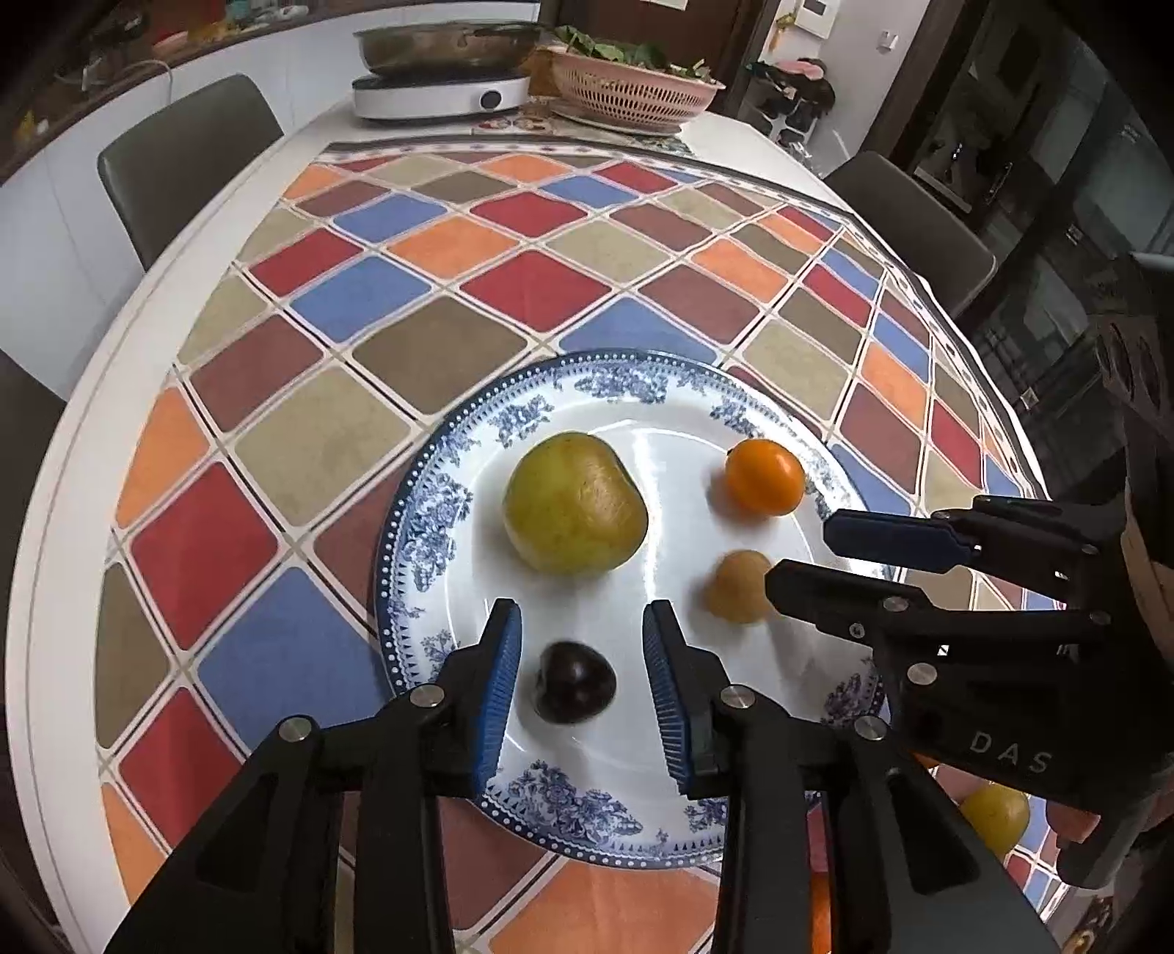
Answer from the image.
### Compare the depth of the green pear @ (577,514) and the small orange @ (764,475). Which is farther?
I'd go with the small orange.

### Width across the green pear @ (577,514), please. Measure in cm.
4.3 centimeters, roughly.

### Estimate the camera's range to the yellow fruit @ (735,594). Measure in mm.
161 millimeters.

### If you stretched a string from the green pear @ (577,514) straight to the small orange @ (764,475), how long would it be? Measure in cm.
Around 8.9 centimeters, point to point.

